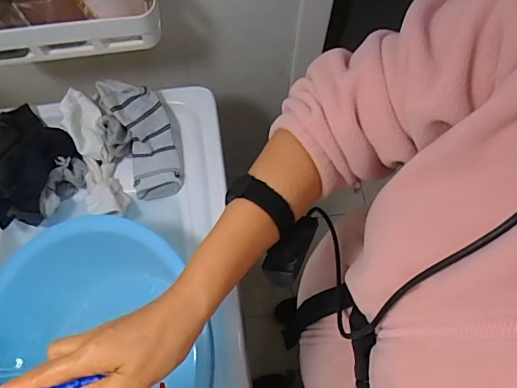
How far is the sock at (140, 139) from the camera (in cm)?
69.7
